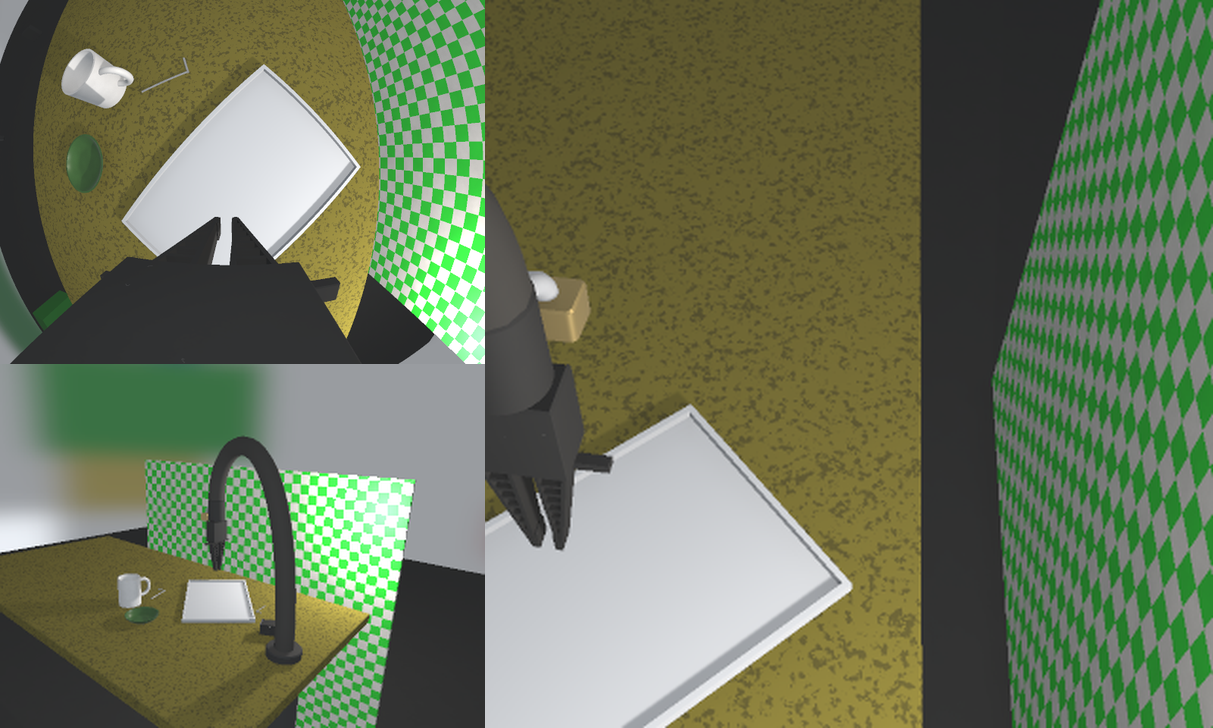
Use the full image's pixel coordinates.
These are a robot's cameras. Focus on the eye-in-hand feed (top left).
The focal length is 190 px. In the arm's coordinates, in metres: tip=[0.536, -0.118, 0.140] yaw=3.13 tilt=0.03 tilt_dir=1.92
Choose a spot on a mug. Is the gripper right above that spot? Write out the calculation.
Mug: pixel (96, 82)
Where the gripper would land: (230, 199)
Gap right in the picture ≈ -0.175 m
Gap up in the picture ≈ 0.162 m
Picture right, in the arm's axes = (cos(yaw), sin(yaw)) = (cos(3.13), sin(3.13)) = (-1.000, 0.012)
Picture up, in the arm's axes = (-sin(yaw), cos(yaw)) = (-0.012, -1.000)
Move = gap right × picture right + gap up × picture up = -0.175 × (-1.000, 0.012) + 0.162 × (-0.012, -1.000) = (0.173, -0.164) m
Target = tip + move = (0.536, -0.118) + (0.173, -0.164) = (0.709, -0.282) m
Distance to move = √(0.173² + (-0.164)²) = 0.238 m
Lined up (within 0.02 m)? 0.238 ≥ 0.02, so no
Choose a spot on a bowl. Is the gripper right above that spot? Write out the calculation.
Bowl: pixel (84, 163)
Where the gripper would land: (230, 199)
Gap right in the picture ≈ -0.254 m
Gap up in the picture ≈ 0.057 m
Picture right, in the arm's axes = (cos(yaw), sin(yaw)) = (cos(3.13), sin(3.13)) = (-1.000, 0.012)
Picture up, in the arm's axes = (-sin(yaw), cos(yaw)) = (-0.012, -1.000)
Move = gap right × picture right + gap up × picture up = -0.254 × (-1.000, 0.012) + 0.057 × (-0.012, -1.000) = (0.253, -0.060) m
Target = tip + move = (0.536, -0.118) + (0.253, -0.060) = (0.789, -0.178) m
Distance to move = √(0.253² + (-0.060)²) = 0.260 m
Lined up (within 0.02 m)? 0.260 ≥ 0.02, so no
